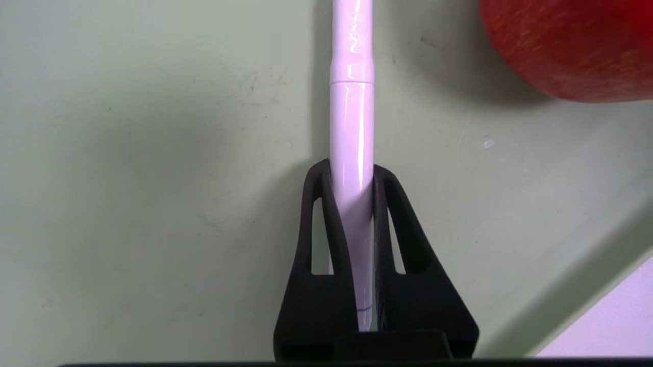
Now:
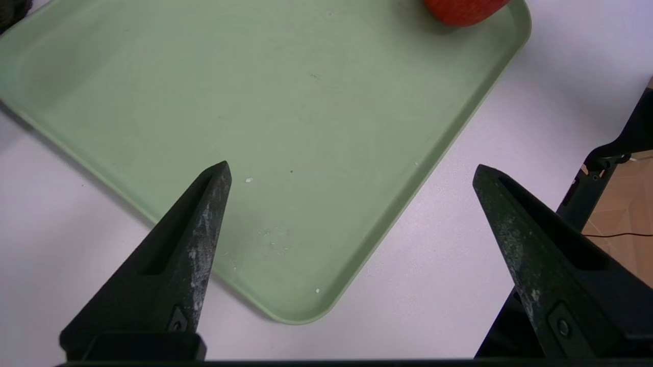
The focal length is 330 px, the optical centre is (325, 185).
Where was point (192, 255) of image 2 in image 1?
on the gripper
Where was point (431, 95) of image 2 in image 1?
[485, 251]
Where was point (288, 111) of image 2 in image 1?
[164, 292]
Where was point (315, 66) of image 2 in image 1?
[217, 203]
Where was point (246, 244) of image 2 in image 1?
out of view
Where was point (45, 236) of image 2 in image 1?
out of view
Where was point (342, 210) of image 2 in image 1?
out of view
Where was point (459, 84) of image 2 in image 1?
[569, 220]
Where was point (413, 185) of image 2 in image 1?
out of view
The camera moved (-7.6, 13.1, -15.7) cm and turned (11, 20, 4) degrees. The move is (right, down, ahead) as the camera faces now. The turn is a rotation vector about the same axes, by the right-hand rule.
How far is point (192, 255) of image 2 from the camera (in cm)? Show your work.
Match in image 1: it moves with the camera, so can't triangulate
Depth by eye ≈ 8.6 cm
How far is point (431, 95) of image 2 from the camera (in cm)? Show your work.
Match in image 1: (485, 251)
Lens distortion: small
With the camera's turn undone = (485, 251) rotated by (-11, -20, -4) degrees = (369, 303)
Shift in y = 303 - 95 = 208 px
Pixels from centre = 303 - 185 = 118 px
Depth = (focal length × move down - pixels from centre × move ahead) / shift = (330 × 13.1 - 118 × (-15.7)) / 208 = (4323 - (-1852.6)) / 208 = 6175.6 / 208 = 29.7 cm
